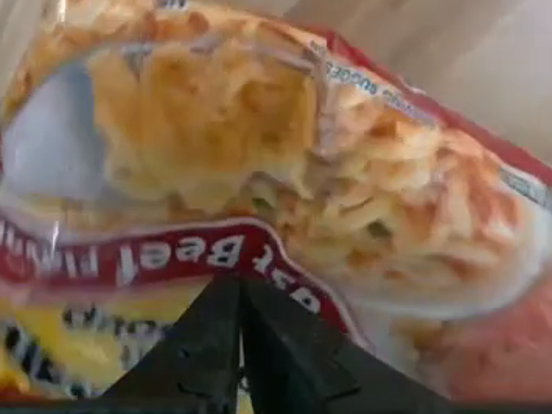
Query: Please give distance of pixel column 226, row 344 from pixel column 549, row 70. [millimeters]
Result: 80 mm
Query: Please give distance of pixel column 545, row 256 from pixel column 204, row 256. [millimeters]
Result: 61 mm
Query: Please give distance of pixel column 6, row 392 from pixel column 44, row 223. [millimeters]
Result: 42 mm
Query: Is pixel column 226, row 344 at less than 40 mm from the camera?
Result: no
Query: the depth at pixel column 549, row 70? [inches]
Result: 4.1 in
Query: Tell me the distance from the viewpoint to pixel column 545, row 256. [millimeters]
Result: 97 mm
